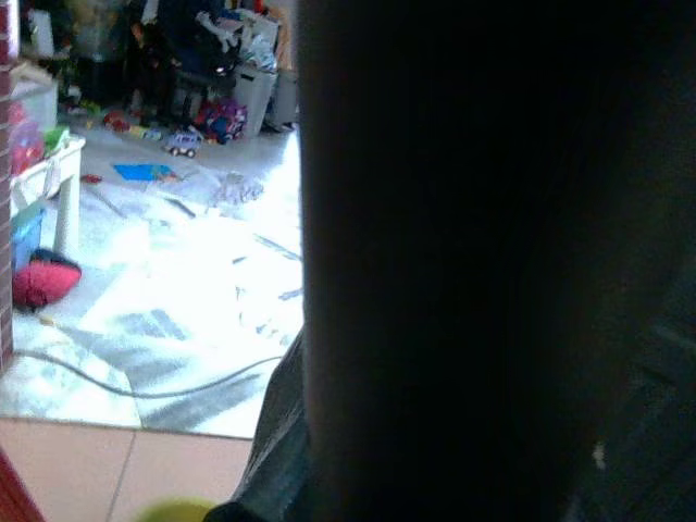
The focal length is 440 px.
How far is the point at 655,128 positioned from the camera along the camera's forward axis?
0.171 feet

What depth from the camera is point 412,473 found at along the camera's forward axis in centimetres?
6.3

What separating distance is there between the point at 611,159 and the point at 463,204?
1.8cm

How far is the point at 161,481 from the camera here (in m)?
0.90

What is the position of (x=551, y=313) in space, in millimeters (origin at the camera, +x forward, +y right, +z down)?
(57, 26, 7)

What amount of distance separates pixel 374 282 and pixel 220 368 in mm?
1246

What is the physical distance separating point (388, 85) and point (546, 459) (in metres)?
0.06

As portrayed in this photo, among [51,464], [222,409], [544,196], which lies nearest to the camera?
[544,196]

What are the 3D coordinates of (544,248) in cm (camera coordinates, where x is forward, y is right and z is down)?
(5.5, 2.4, -0.1)

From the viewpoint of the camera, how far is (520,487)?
0.06 metres

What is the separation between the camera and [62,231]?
134.2 cm

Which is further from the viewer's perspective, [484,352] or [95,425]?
[95,425]

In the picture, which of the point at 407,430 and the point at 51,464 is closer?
the point at 407,430

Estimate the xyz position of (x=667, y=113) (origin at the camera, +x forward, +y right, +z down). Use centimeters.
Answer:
(5.2, 3.7, -1.7)

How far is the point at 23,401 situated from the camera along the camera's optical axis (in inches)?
37.57

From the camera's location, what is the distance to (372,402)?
61mm

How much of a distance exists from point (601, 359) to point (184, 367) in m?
1.24

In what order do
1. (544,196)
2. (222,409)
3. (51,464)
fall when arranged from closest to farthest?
(544,196) < (51,464) < (222,409)

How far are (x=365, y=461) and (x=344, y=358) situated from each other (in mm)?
16

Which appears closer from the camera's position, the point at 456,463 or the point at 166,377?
the point at 456,463

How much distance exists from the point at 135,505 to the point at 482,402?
99.8 centimetres

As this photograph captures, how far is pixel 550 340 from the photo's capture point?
5.8cm

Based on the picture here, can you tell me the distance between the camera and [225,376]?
1.19 m
